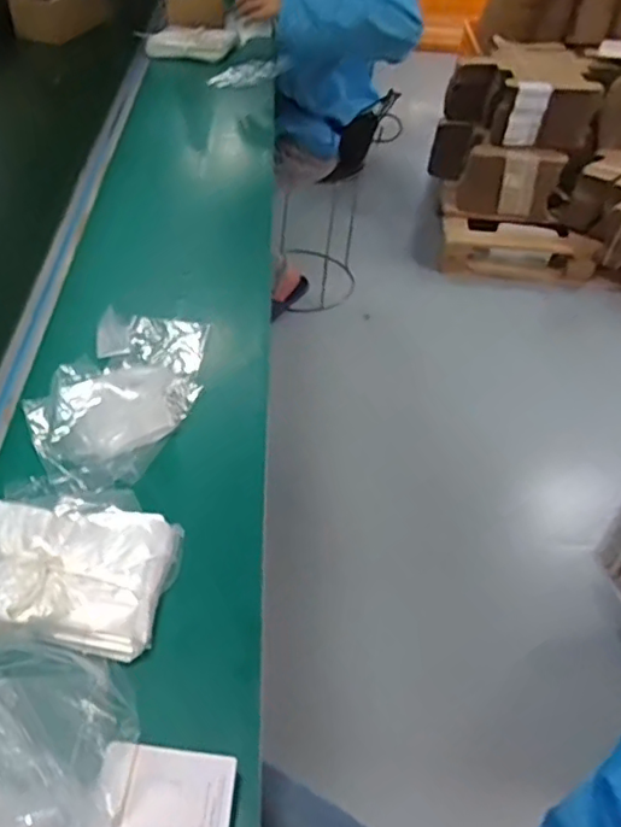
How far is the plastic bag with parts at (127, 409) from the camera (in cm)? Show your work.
Opposite edges: (191, 320), (49, 474)
True span ≈ 24.8 cm
Span in pixels = sqrt((191 - 49)^2 + (474 - 320)^2) = 209 px
Focal length ≈ 700 px
Depth = focal length * true span / span in pixels = 700 * 24.8 / 209 = 83.1 cm
